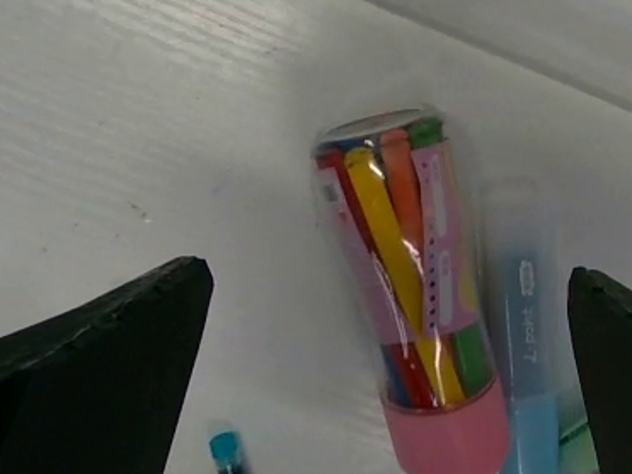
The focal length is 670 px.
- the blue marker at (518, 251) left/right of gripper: right
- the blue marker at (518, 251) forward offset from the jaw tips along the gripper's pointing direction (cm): 5.8
